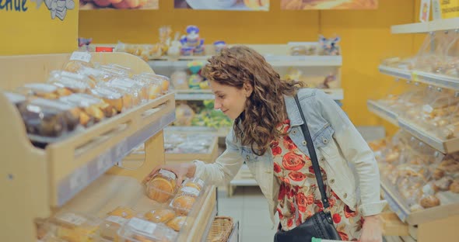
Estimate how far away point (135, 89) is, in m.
2.074
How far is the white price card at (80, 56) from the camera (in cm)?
231.4
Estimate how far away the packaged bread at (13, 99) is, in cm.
144.5
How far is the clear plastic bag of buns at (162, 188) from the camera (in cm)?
239.8
